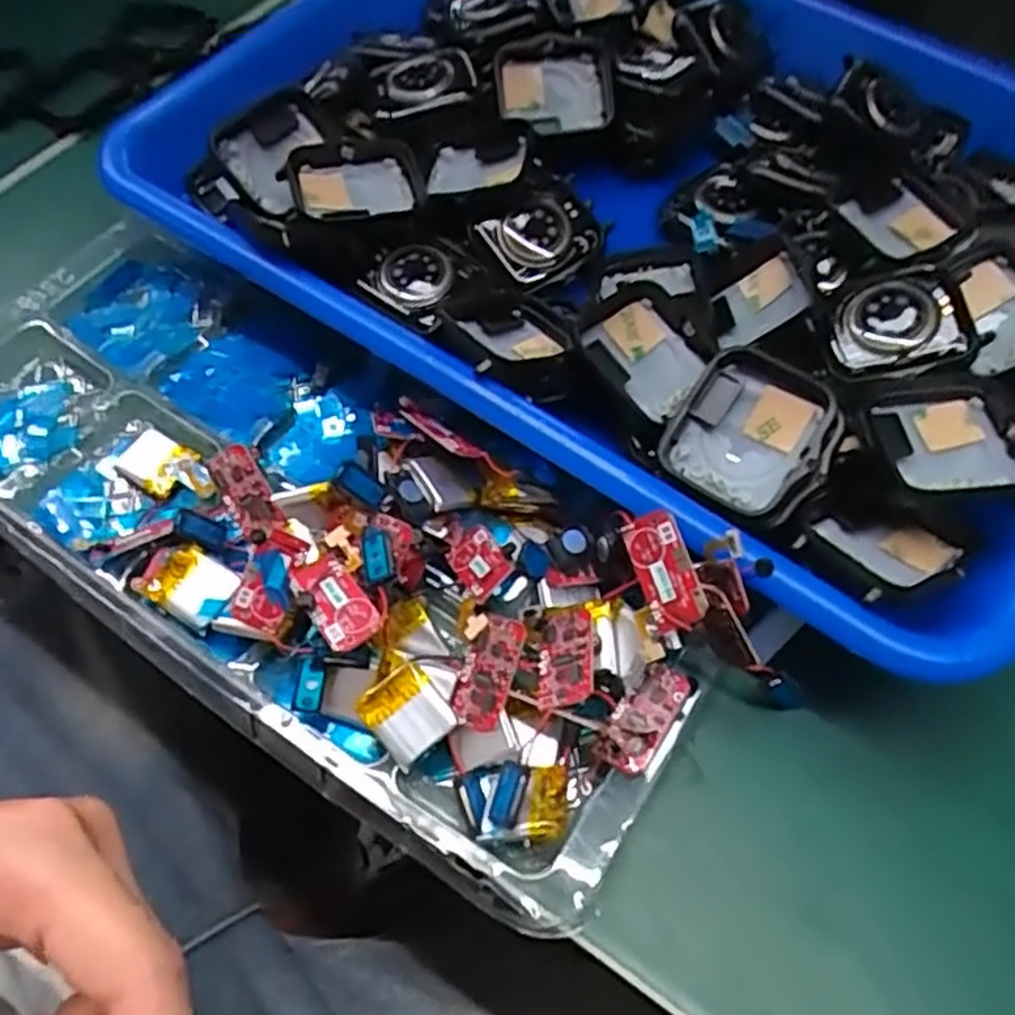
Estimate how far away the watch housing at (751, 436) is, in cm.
21.0
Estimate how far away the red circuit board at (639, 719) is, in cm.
20.1
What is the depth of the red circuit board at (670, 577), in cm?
19.5
